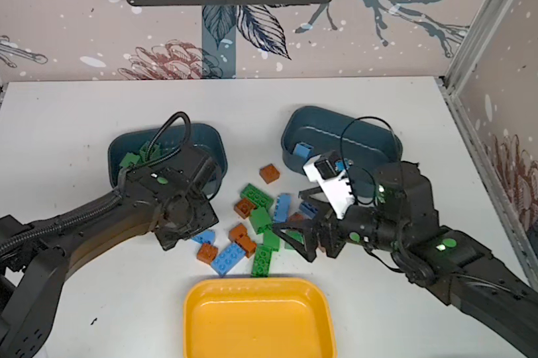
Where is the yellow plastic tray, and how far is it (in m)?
(238, 330), 0.845 m
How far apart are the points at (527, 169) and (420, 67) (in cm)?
36.3
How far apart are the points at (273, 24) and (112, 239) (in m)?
0.772
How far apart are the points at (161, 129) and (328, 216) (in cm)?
31.6
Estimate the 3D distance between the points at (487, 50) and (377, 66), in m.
0.253
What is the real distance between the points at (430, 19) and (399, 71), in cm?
16.3
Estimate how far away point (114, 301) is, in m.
0.878
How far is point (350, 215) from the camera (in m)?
0.699
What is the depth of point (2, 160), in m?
1.103
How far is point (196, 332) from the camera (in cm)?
84.5
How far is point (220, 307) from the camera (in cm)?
86.5
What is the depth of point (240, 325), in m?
0.847
